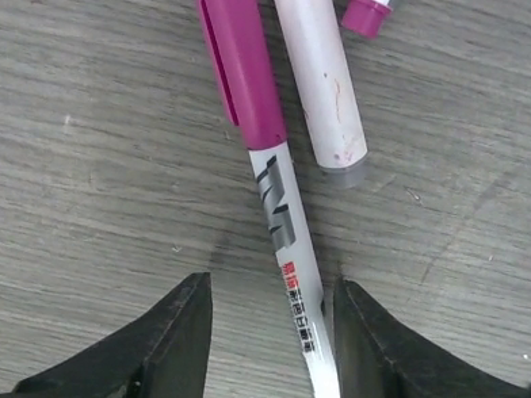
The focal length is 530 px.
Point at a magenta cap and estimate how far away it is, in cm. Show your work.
Pixel: (230, 20)
Endpoints: (213, 65), (267, 52)
Size in the image = sqrt((267 - 213)^2 + (65 - 52)^2) = 56 px
True size: about 1.4 cm
Depth = focal length * true size / size in the image = 530 * 1.4 / 56 = 13.2 cm
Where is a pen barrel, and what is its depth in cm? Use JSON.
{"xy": [272, 164], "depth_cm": 13.3}
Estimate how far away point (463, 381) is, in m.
0.08
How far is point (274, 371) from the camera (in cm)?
16.9
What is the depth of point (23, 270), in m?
0.16
